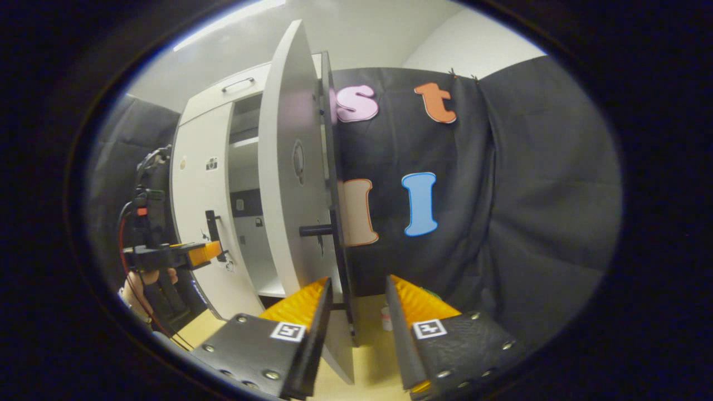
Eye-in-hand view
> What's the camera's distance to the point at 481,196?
68.4 cm
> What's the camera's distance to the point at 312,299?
10.5 cm
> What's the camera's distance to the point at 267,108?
10.3 cm
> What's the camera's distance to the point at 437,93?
58.5 cm
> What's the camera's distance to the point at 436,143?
64.2 cm
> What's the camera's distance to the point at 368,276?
75.7 cm
